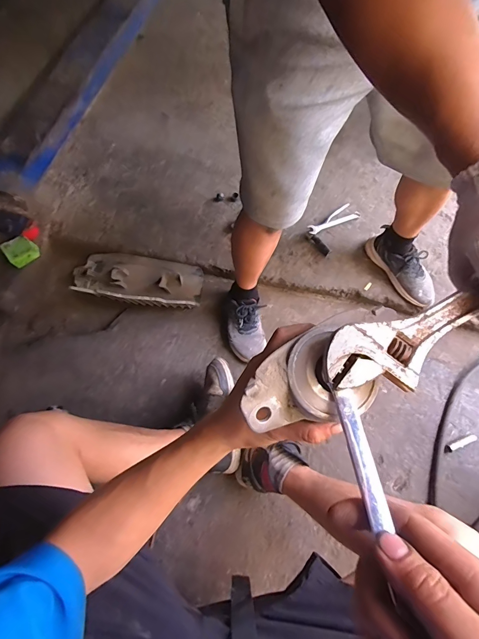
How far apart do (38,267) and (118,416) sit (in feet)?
1.99

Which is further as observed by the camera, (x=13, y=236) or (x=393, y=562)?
(x=13, y=236)

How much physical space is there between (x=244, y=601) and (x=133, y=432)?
13.01 inches

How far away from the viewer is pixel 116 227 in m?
1.19

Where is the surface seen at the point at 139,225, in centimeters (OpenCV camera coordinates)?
(-35.8, -33.6, 119.7)

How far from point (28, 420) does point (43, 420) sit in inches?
0.79

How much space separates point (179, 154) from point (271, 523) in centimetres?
118.8

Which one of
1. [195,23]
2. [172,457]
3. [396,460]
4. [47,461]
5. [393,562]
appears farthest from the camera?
[195,23]

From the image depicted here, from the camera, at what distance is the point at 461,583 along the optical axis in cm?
17.2

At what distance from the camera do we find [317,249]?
44.61 inches

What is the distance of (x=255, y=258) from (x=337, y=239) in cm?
43.5

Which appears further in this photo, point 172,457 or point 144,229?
point 144,229

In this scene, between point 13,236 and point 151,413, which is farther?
point 13,236

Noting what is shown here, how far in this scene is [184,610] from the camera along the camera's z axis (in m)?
0.46

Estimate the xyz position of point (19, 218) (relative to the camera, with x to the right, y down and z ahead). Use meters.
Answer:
(-0.696, -0.321, 1.058)

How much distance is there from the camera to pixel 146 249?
1135mm

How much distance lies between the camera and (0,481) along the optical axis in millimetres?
470

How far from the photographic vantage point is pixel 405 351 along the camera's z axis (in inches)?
9.47

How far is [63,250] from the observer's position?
115.1 cm

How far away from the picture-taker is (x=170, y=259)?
3.694 ft

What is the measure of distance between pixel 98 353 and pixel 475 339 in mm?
1191

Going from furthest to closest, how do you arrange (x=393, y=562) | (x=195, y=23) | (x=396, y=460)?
(x=195, y=23) → (x=396, y=460) → (x=393, y=562)

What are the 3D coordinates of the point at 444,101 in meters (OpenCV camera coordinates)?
(0.162, -0.172, 0.264)
